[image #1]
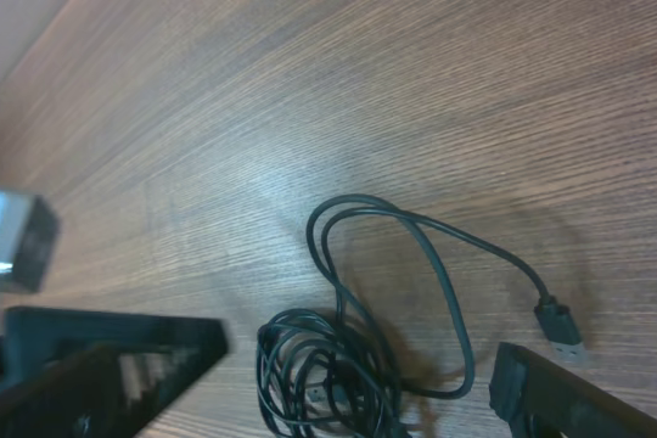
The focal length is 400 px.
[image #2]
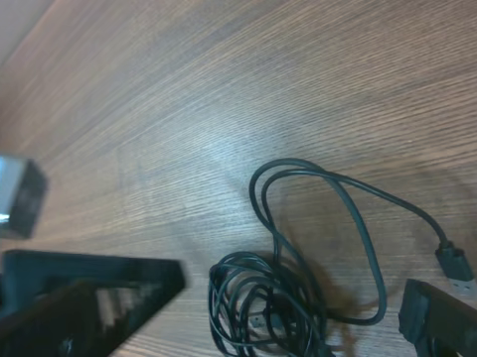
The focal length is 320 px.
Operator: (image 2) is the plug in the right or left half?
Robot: right
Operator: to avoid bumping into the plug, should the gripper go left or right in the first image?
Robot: left
